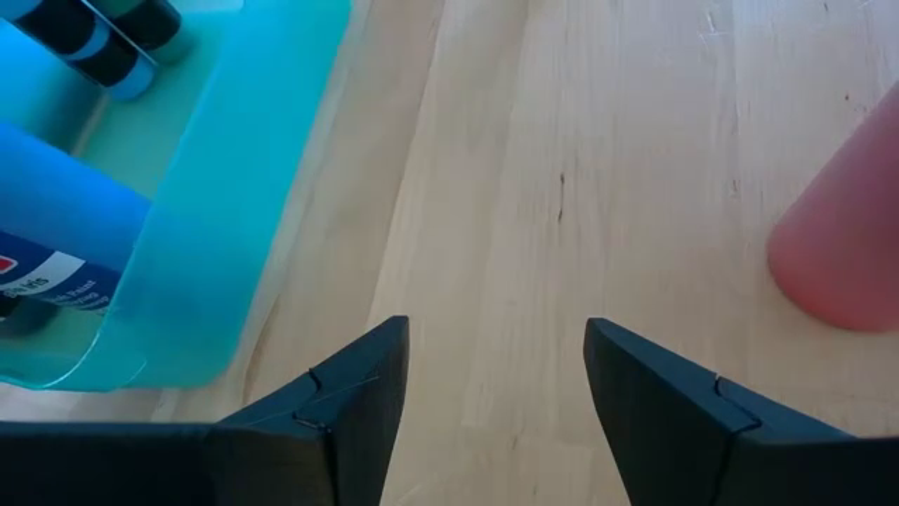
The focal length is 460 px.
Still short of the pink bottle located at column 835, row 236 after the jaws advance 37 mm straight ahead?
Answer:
No.
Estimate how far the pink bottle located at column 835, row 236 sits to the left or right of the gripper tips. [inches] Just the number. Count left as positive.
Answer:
-3.7
